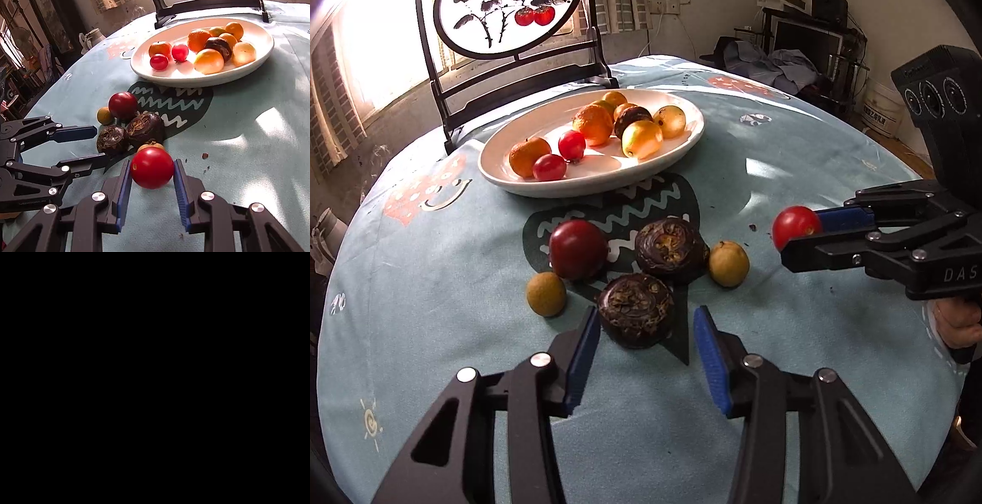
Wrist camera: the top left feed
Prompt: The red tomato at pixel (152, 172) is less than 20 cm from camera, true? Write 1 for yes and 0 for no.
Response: 1

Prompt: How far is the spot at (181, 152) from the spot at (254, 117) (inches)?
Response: My estimate is 3.4 in.

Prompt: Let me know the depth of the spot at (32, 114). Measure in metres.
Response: It's 0.396 m away.

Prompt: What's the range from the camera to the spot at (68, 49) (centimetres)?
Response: That's 149.5 cm.

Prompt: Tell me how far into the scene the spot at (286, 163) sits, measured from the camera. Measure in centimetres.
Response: It's 11.1 cm away.

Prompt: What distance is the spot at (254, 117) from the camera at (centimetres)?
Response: It's roughly 15.7 cm from the lens.

